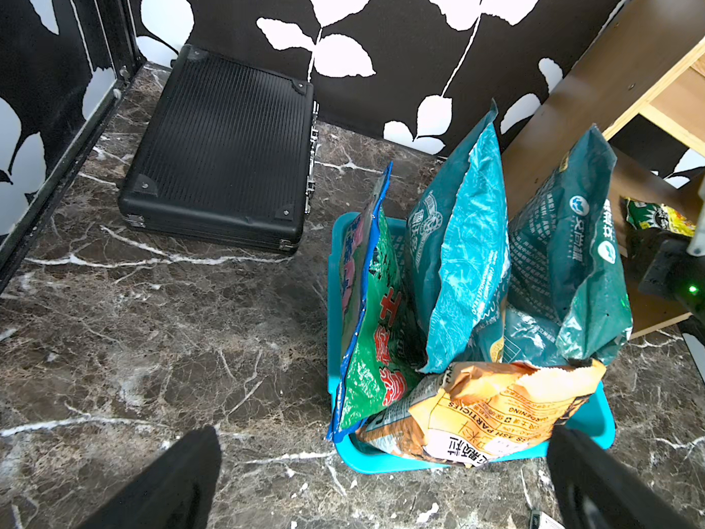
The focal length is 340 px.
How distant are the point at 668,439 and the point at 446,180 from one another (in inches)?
24.30

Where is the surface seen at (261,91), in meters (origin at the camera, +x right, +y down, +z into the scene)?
(-0.135, -0.246, 0.525)

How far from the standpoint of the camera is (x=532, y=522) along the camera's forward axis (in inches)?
16.29

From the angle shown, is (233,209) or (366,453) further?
(233,209)

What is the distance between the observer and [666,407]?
1.841ft

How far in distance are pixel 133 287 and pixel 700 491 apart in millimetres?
864

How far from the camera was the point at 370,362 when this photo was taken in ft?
0.843

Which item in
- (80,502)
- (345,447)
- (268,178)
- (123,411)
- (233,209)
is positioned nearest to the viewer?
(345,447)

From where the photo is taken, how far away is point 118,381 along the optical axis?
36.6cm

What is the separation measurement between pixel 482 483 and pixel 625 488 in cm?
42.4

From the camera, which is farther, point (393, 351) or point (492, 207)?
point (393, 351)

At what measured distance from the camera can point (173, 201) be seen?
1.332 feet

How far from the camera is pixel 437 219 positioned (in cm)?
26.8

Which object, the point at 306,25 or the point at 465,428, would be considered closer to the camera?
the point at 465,428

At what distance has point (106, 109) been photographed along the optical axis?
0.547 m

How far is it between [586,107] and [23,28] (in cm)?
65.3

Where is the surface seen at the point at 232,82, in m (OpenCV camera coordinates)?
(-0.175, -0.253, 0.516)

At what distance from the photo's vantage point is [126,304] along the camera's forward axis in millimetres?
399

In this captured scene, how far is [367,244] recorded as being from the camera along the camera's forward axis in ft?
0.890

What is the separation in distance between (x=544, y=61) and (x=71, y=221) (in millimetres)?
707

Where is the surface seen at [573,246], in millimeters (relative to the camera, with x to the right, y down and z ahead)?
(193, -14, 278)

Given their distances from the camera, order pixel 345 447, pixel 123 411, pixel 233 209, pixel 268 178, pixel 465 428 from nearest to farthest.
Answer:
pixel 465 428
pixel 345 447
pixel 123 411
pixel 233 209
pixel 268 178

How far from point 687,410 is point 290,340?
28.32 inches
